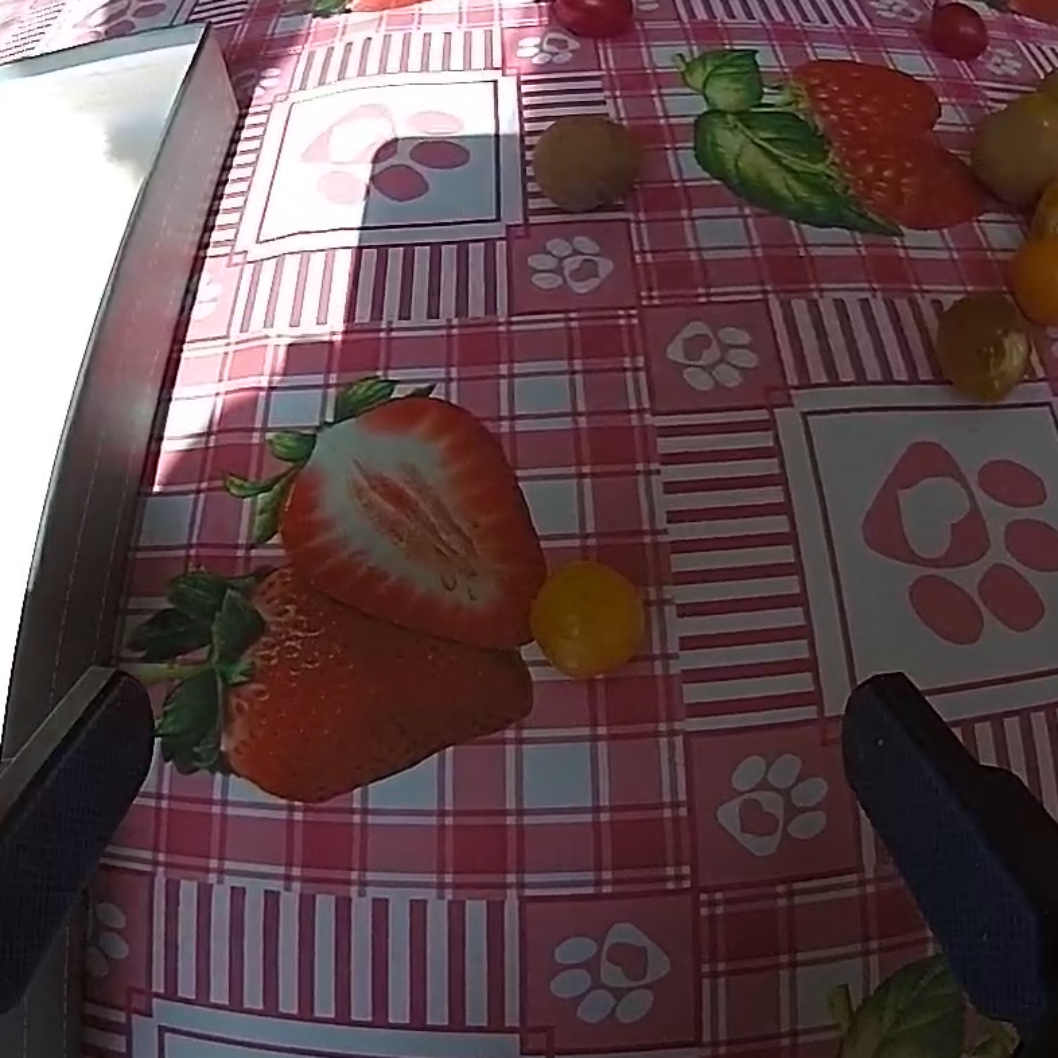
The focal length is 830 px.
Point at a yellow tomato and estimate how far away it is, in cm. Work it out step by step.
Location: (586, 618)
Edge pixels: (588, 559), (588, 679)
Apparent span = 679 - 559 = 120 px
Actual span ≈ 2.0 cm
Depth = focal length * actual span / apparent span = 830 * 2.0 / 120 = 13.8 cm
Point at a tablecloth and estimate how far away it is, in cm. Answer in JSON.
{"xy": [753, 930], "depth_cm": 11.6}
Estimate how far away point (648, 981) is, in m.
0.11
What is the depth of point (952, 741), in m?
0.08
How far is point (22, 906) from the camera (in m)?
0.07
